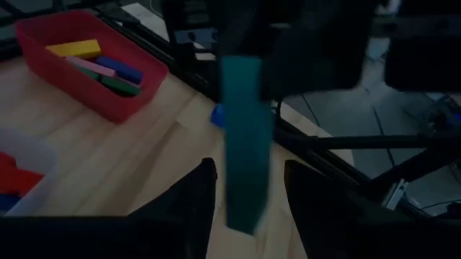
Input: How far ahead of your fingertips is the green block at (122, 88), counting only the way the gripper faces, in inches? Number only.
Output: 11.3
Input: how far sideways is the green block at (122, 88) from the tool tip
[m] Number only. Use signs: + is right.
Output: -0.192
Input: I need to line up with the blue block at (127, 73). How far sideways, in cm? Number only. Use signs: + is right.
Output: -19.4
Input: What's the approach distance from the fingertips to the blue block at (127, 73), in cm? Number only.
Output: 31.7
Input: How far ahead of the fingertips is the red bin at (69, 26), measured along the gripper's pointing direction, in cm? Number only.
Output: 32.6
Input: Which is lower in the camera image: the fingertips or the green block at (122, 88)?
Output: the fingertips
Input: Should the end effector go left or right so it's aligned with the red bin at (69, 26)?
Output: left
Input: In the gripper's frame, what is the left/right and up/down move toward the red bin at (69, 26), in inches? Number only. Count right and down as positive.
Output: [-11.2, -3.5]
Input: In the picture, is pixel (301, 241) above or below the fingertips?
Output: below
